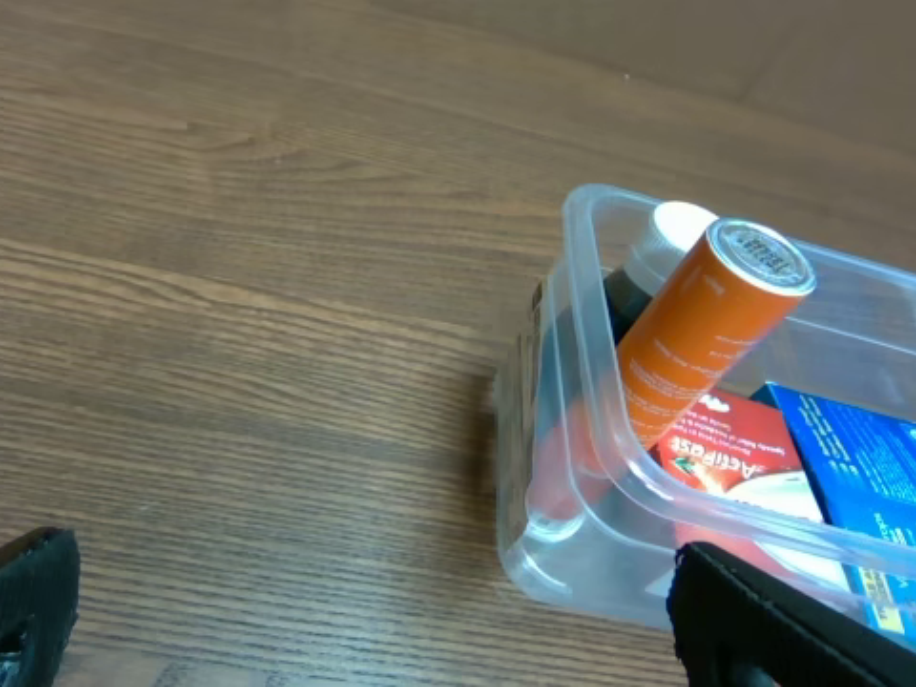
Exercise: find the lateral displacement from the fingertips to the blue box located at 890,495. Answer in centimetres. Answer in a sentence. Measured left/right from the fingertips, the blue box sits 21.4 cm to the right.
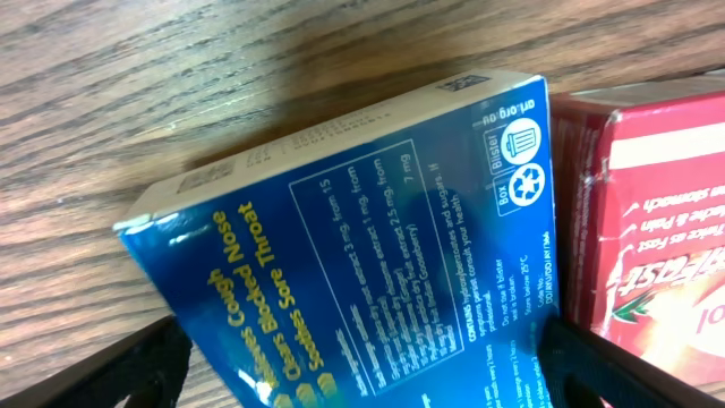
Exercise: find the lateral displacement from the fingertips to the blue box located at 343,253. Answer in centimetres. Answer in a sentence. Measured left/right from the fingertips, the blue box located at 343,253 sits 0.3 cm to the left.
